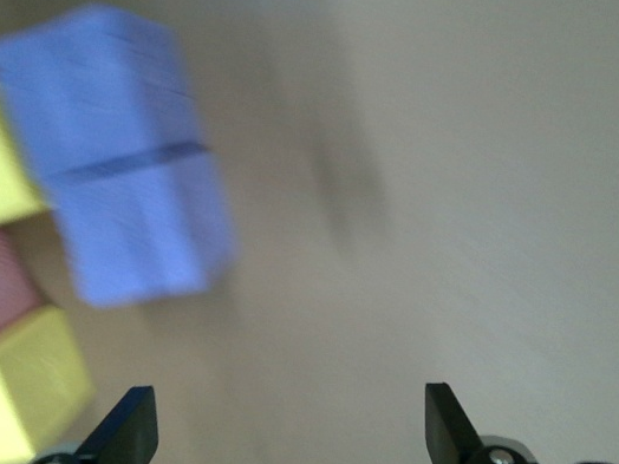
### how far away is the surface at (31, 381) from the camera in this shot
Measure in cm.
Approximately 25.7 centimeters

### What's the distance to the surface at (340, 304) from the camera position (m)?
Approximately 0.266 meters

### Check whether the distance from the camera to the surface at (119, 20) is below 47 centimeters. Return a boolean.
True

